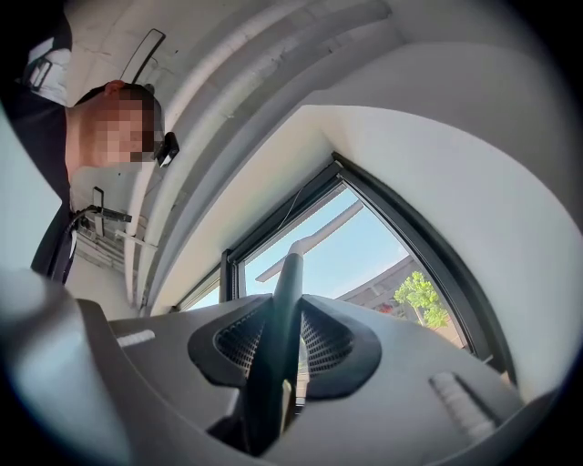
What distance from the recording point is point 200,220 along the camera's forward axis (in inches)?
26.68

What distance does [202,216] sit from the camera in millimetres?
667

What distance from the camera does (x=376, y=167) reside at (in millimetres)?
331

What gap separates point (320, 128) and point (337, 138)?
0.12 metres

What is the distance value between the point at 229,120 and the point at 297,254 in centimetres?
77.9

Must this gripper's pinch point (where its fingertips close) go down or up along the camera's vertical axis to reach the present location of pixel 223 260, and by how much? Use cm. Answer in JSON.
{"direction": "down", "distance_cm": 14.7}

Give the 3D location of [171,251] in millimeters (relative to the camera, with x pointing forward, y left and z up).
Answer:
(960, 1022, -184)

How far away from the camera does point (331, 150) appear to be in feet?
1.95

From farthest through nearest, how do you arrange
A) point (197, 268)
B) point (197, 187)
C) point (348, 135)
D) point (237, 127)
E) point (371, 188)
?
point (197, 268)
point (197, 187)
point (237, 127)
point (371, 188)
point (348, 135)

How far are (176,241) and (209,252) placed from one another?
1.232 ft

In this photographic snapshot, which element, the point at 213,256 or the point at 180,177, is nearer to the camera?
the point at 180,177

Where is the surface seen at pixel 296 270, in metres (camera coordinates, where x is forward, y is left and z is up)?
(0.128, -0.005, -0.038)

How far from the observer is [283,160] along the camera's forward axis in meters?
0.58

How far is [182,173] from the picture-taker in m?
0.65

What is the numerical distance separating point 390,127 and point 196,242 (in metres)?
1.00

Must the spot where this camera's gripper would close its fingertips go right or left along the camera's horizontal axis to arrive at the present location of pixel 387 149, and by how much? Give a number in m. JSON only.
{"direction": "right", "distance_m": 0.203}

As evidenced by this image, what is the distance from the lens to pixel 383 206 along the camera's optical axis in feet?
1.23

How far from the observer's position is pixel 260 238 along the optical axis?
0.73m

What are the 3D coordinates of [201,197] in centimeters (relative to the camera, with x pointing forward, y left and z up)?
(79.8, 58.2, 21.0)

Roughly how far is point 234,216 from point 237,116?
528 mm

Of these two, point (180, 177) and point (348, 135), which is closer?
point (348, 135)

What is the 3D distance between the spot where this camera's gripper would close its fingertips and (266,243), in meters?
0.61

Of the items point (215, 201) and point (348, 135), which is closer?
point (348, 135)

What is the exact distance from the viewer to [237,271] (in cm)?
78.6

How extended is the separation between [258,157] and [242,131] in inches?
9.67

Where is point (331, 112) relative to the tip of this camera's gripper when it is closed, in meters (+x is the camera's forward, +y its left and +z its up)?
(0.197, -0.116, 0.377)

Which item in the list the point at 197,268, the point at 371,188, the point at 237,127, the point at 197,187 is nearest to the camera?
the point at 371,188
